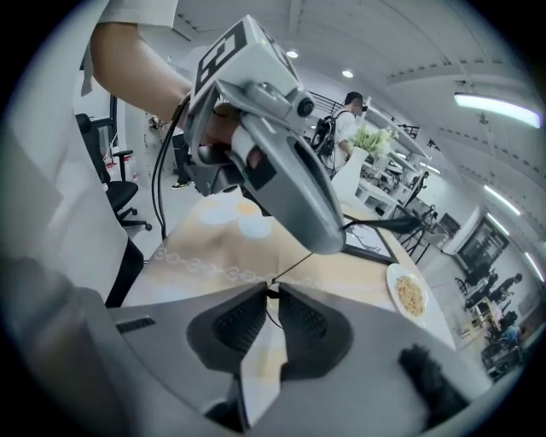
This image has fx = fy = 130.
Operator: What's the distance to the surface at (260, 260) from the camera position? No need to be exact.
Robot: It's about 7 in away.
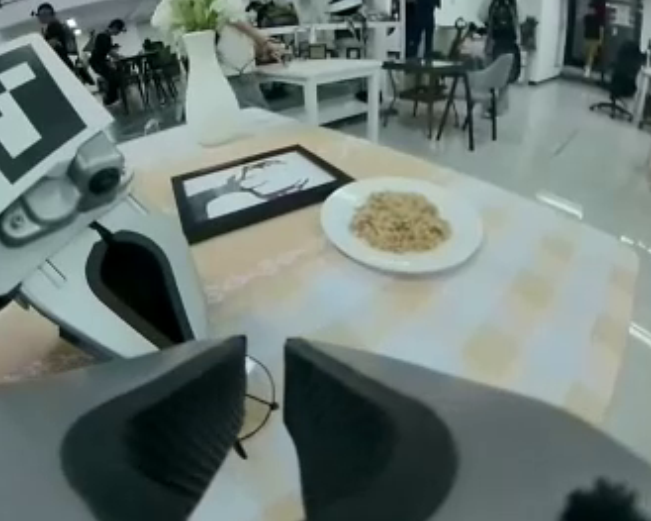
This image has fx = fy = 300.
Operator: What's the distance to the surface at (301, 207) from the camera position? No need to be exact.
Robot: It's about 13 in away.
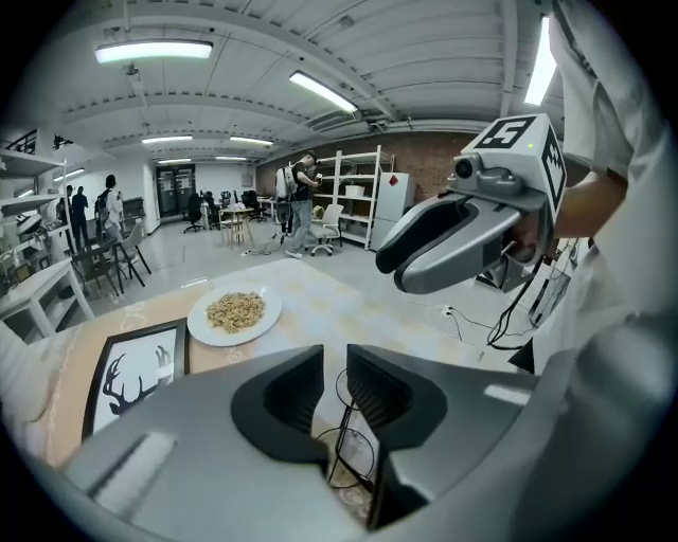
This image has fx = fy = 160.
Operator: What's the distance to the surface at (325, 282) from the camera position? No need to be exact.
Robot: It's about 14 in away.
